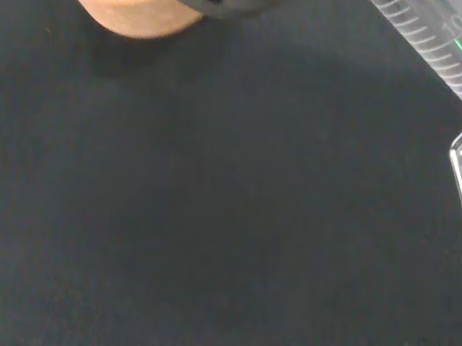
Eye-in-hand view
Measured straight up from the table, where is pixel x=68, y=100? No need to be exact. Measured up from the table, pixel x=68, y=100 is at 0 cm.
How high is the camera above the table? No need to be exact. The lens's height over the table is 24 cm.
